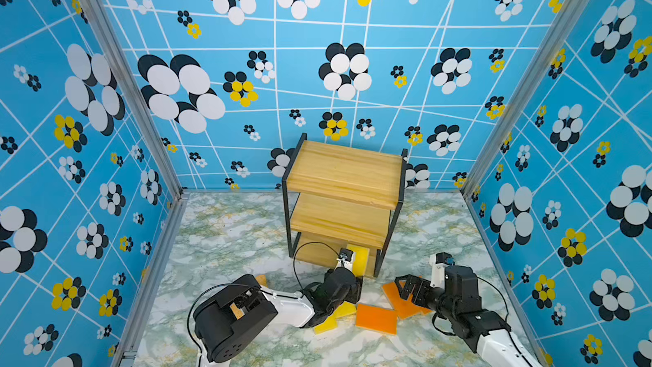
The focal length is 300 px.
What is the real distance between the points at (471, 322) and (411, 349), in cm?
30.1
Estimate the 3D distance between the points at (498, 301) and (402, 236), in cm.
34.7
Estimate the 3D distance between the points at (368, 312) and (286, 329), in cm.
24.7
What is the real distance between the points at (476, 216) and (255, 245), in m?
0.876
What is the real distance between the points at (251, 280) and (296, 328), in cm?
40.6
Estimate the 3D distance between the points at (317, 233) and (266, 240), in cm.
26.8
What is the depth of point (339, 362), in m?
0.826
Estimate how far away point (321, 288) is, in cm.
73.1
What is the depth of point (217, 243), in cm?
107.4
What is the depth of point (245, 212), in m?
1.165
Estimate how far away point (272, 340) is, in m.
0.862
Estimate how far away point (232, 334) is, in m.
0.486
